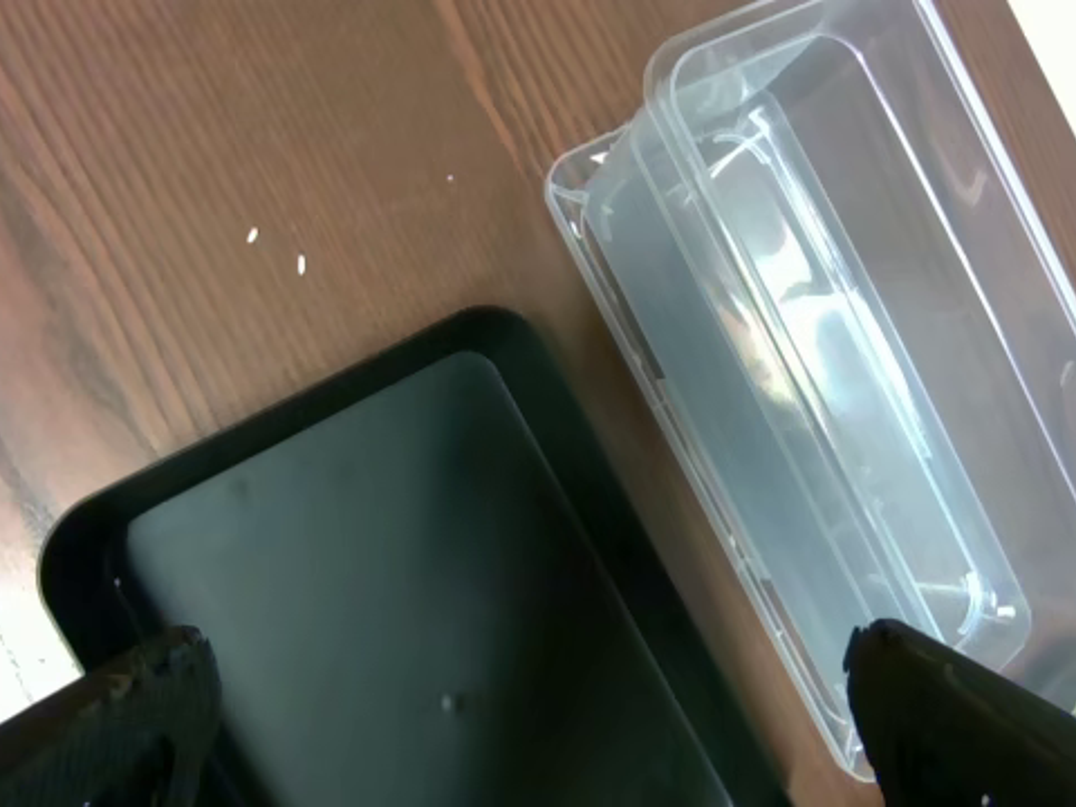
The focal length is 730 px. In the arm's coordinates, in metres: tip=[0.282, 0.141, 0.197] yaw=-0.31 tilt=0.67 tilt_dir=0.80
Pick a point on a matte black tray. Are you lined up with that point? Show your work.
Matte black tray: at (391, 539)
Spot straight below the gripper: (353, 555)
Offset right in the picture ≈ 0.015 m
Offset up in the picture ≈ 0.006 m
Picture right, in the arm's axes = (cos(yaw), sin(yaw)) = (cos(-0.31), sin(-0.31)) = (0.952, -0.305)
Picture up, in the arm's axes = (-sin(yaw), cos(yaw)) = (0.305, 0.952)
Move = offset right × picture right + offset up × picture up = 0.015 × (0.952, -0.305) + 0.006 × (0.305, 0.952) = (0.016, 0.001) m
Goal = tip + move = (0.282, 0.141) + (0.016, 0.001) = (0.298, 0.142) m
Length of the move = √(0.016² + 0.001²) = 0.016 m
Lined up (within 0.02 m)? 0.016 < 0.02, so yes
